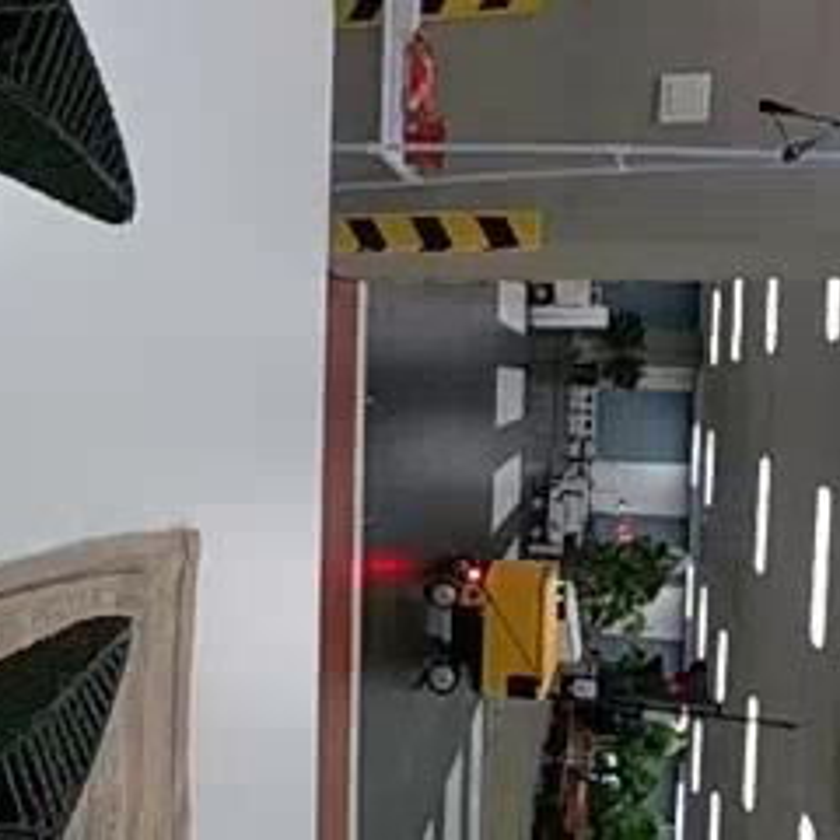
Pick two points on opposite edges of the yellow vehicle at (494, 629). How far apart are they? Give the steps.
Real size: about 75.3 cm
Edges: (492, 693), (498, 561)
Size in pixels = sqrt((498 - 492)^2 + (693 - 561)^2) = 132 px
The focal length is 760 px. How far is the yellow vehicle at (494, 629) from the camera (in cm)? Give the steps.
Distance from the camera = focal length * real size / size in pixels = 760 * 75.3 / 132 = 433.5 cm
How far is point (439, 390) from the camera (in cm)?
469.8
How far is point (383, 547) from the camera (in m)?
3.708
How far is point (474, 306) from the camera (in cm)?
567.4
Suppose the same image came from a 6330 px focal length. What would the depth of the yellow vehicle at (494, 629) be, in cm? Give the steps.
Distance from the camera = focal length * real size / size in pixels = 6330 * 75.3 / 132 = 3611.0 cm
